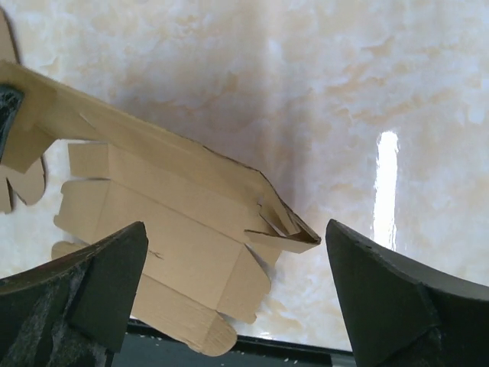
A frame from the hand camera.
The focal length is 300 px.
Q1. Is the gripper to the left of the cardboard @ (27, 183) in the image?
A1. No.

Q2. Along the approach direction, how far is the cardboard @ (27, 183) past the fingertips?
A2. 159mm.

